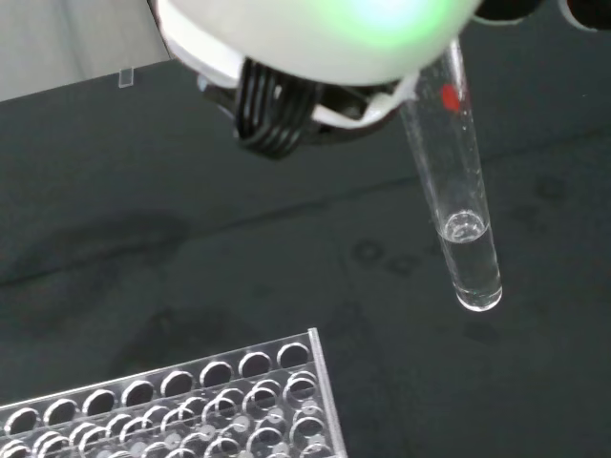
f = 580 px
> How far is the rack at 220,405 from me, looking through this camera? [centimetres]
41.2 centimetres
> Is pixel 538,392 farther from the camera than pixel 187,317, or is it the other way around?
Pixel 187,317
> Estimate the extra distance from the camera to pixel 94,254 compared with pixel 258,408. [centimetres]
14.4 centimetres
> Could you tell me how far apart the rack at 220,405 and pixel 187,317 really are? [centimetres]
9.5 centimetres
> Determine whether pixel 203,102 is positioned at a distance of less than 100 centimetres from the camera. True or false?
True
> I'm trying to figure out if pixel 78,325 or pixel 503,369 is closer to the camera. Which?
Pixel 503,369
> Measure how far pixel 503,369 and pixel 258,408 are from each other. [centimetres]
17.4 centimetres
